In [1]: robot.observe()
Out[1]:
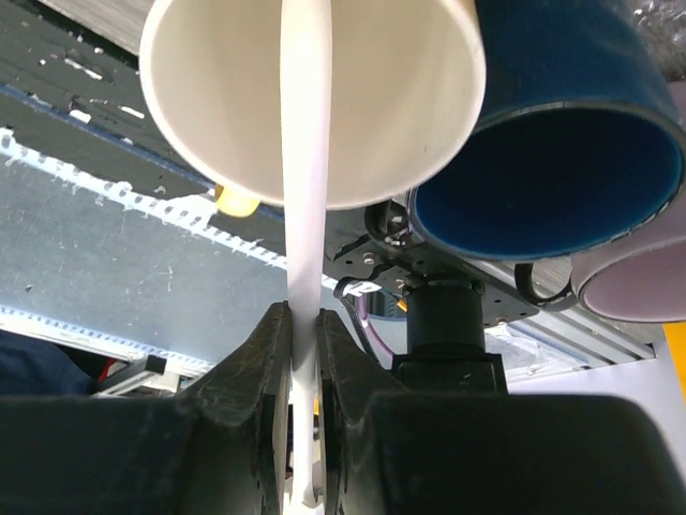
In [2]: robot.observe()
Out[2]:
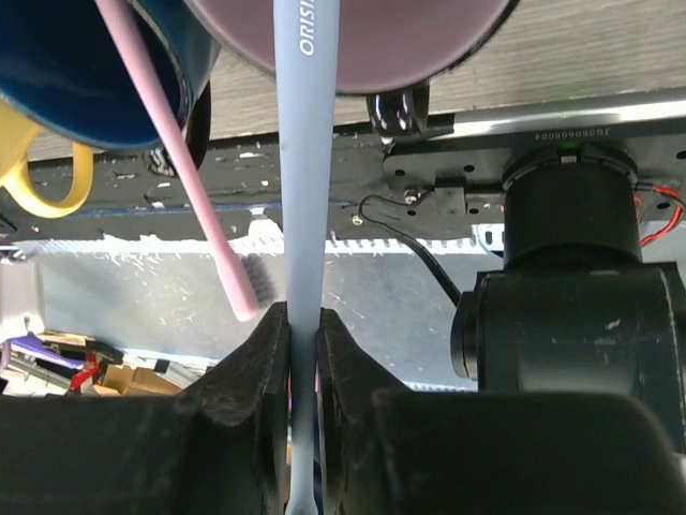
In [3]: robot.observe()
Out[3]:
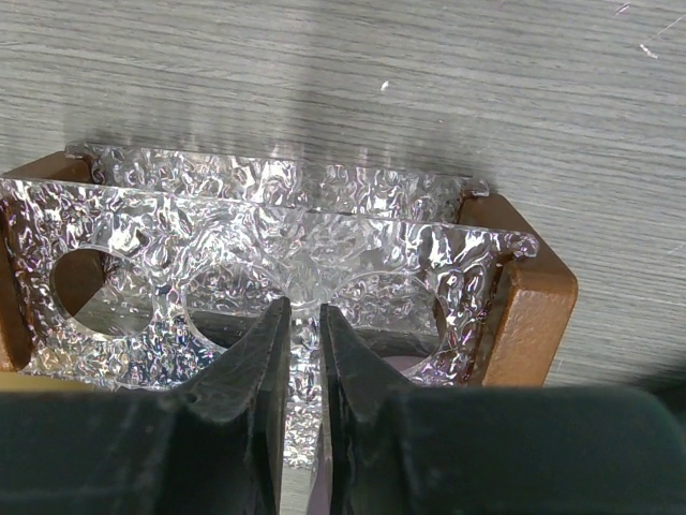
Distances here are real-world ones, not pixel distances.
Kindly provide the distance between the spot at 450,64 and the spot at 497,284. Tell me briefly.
approx 9 centimetres
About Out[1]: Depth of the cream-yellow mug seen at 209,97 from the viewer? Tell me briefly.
Its depth is about 12 centimetres.
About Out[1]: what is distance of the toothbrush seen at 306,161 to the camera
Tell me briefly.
Somewhere near 10 centimetres.
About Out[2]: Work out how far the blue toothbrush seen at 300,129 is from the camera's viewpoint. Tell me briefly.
Roughly 8 centimetres.
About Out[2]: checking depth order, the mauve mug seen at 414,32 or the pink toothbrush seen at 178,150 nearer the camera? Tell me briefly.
The mauve mug is the nearer one.
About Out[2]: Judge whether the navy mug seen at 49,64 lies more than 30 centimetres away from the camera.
No.
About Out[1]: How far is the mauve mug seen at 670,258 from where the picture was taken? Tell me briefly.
Estimated at 25 centimetres.
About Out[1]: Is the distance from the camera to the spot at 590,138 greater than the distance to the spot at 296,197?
Yes.
